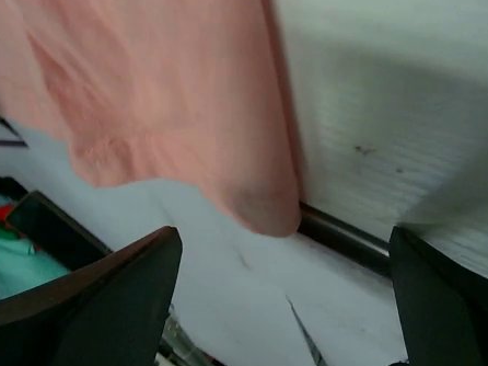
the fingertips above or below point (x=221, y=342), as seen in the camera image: Above
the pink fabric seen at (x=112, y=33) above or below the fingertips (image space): Above
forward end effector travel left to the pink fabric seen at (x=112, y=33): 6.6 cm
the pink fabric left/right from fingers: Left by 6.7 cm
